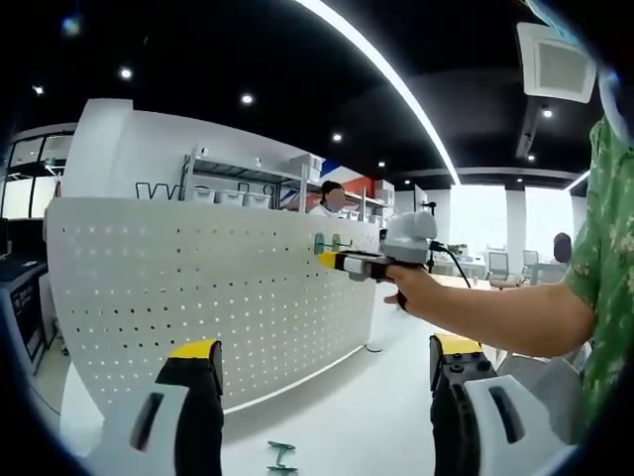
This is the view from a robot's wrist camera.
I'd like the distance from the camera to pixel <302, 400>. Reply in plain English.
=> Seen from the camera, pixel <302, 400> lies at a depth of 13.4 inches.
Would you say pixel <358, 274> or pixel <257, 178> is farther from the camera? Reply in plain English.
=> Comparing how far pixel <358, 274> and pixel <257, 178> are from the camera, the farther is pixel <257, 178>.
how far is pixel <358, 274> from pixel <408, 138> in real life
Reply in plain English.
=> distance from pixel <408, 138> to pixel <358, 274> is roughly 154.2 inches
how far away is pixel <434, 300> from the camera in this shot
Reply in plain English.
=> Pixel <434, 300> sits 9.6 inches from the camera.
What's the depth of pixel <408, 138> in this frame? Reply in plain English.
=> The camera is separated from pixel <408, 138> by 130.3 inches.
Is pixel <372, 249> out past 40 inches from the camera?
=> nope
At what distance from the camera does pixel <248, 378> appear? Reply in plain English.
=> The distance from the camera to pixel <248, 378> is 12.0 inches.
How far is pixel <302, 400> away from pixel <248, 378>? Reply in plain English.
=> The actual distance between pixel <302, 400> and pixel <248, 378> is close to 5.0 inches.
